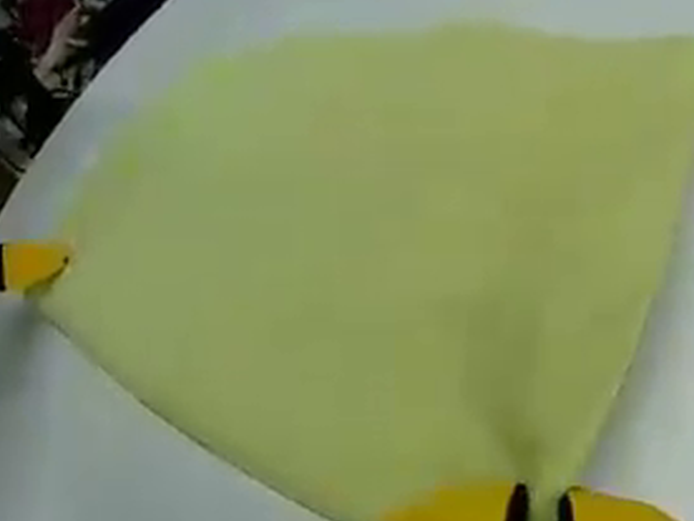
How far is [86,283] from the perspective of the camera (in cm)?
28.7

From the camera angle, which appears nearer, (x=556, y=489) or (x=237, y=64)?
(x=556, y=489)

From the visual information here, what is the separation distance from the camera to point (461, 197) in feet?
0.577

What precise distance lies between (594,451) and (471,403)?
0.036 meters

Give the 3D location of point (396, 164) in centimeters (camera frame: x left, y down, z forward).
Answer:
(-1.8, -3.6, 20.1)

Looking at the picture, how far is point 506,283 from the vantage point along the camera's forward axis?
150mm

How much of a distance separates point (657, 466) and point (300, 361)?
0.114 m

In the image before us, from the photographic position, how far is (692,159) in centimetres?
14.6

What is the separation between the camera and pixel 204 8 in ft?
1.667

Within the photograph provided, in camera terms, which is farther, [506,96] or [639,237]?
[506,96]

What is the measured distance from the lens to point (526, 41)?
21.0cm

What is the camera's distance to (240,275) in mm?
214

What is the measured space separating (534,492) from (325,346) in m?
0.082

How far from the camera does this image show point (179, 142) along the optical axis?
1.021ft

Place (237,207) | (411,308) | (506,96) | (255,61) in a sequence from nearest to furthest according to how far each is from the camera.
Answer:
1. (411,308)
2. (506,96)
3. (237,207)
4. (255,61)

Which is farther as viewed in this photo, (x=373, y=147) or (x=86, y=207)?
(x=86, y=207)

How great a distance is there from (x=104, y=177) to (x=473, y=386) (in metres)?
0.318

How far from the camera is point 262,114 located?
276mm

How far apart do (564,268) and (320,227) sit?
0.096 m

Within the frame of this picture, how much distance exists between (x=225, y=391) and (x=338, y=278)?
59 millimetres

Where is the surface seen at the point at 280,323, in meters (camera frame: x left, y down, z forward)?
(0.024, 0.022, 0.189)

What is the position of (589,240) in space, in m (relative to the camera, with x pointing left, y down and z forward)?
(-0.070, -0.006, 0.143)

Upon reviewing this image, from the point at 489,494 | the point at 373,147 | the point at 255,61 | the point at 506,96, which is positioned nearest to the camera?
the point at 489,494
